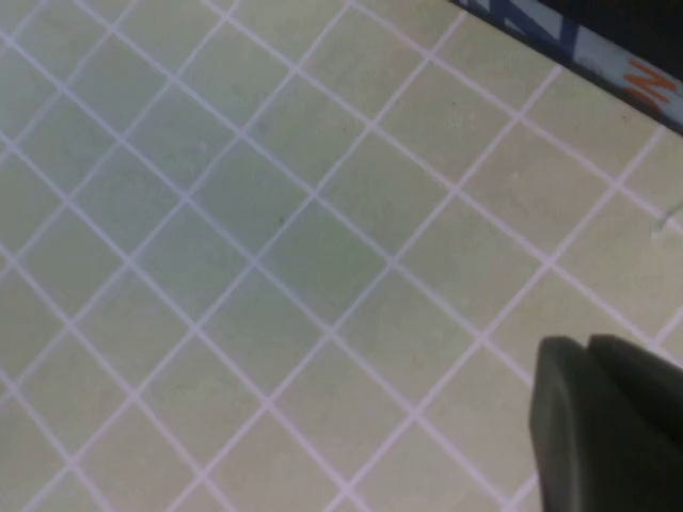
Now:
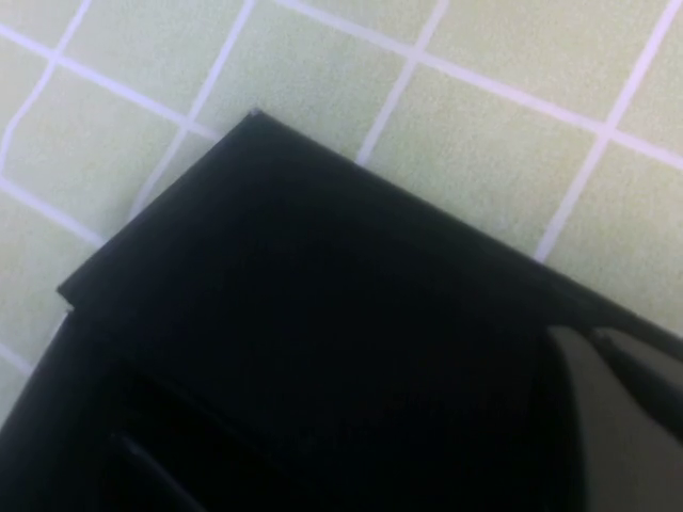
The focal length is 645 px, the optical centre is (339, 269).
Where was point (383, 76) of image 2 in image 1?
out of view
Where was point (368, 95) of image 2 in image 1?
out of view
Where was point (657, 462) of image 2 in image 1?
on the gripper
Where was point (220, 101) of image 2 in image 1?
out of view
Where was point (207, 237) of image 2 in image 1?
out of view
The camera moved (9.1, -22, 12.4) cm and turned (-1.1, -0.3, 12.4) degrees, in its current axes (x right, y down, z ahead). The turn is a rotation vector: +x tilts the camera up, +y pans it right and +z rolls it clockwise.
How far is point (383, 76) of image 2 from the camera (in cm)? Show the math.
Same point in image 1: out of view, so can't triangulate
Depth by eye ≈ 17.2 cm
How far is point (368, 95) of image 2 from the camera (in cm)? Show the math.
Same point in image 1: out of view, so can't triangulate
Depth by eye ≈ 17.3 cm
